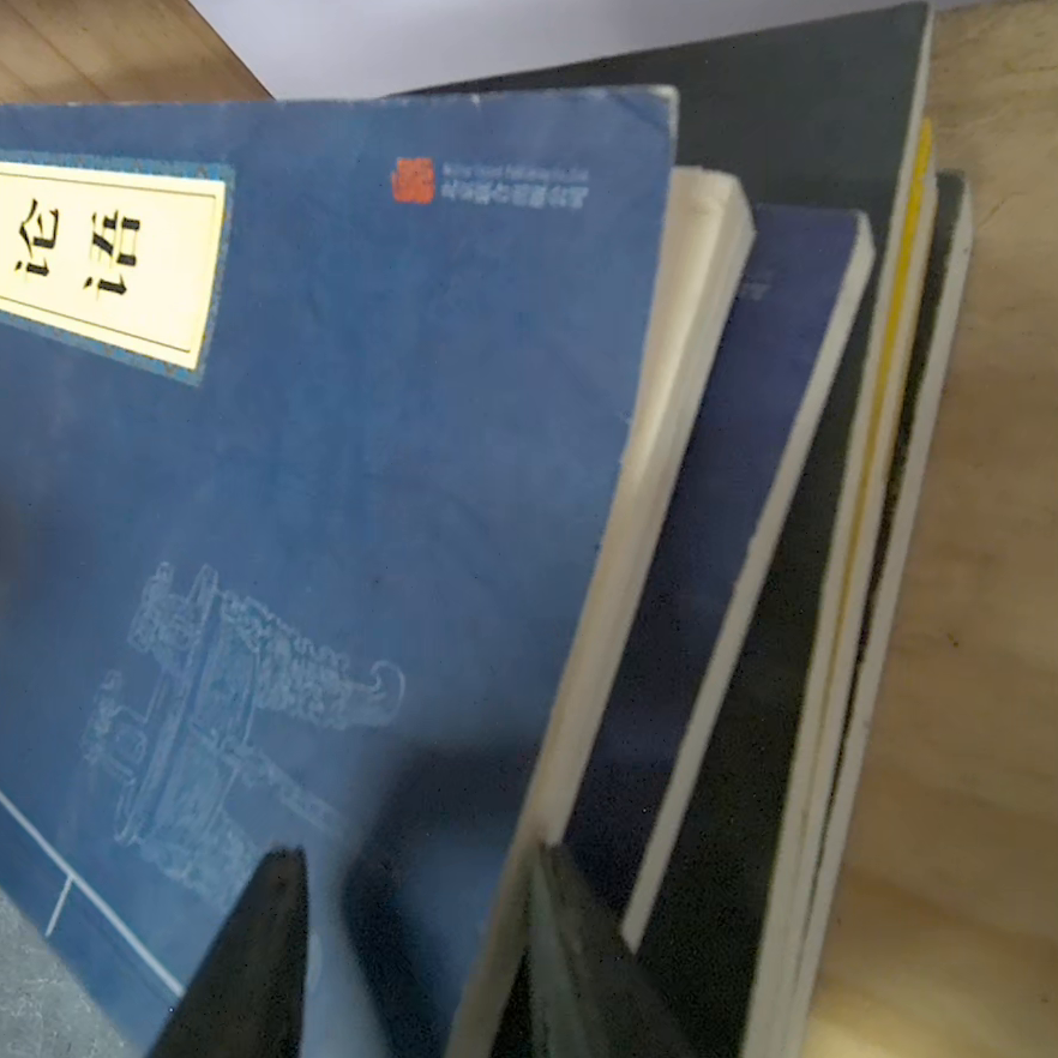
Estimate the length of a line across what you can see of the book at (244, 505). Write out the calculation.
True size ≈ 12.1 cm
Opposite edges: (92, 994), (371, 102)
Size in the image = √((371 − 92)² + (994 − 102)²) = 935 px
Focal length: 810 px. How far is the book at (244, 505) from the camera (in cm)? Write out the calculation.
Distance = focal length × true size / size in the image = 810 × 12.1 / 935 = 10.5 cm
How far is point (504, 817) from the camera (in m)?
0.083
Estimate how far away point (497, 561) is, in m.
0.091
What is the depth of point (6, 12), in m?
0.215
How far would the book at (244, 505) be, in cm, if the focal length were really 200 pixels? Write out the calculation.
Distance = focal length × true size / size in the image = 200 × 12.1 / 935 = 2.6 cm
